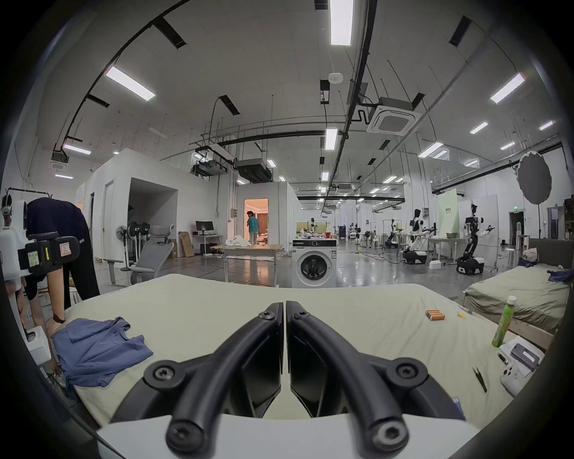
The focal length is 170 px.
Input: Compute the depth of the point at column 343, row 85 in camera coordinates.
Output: around 3802 mm
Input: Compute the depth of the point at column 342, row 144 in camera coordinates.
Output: around 4746 mm
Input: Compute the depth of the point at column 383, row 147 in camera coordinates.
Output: around 7090 mm
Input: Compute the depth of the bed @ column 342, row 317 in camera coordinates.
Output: around 673 mm
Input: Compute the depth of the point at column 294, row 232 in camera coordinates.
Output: around 8263 mm
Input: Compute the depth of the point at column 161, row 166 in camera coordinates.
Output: around 4188 mm
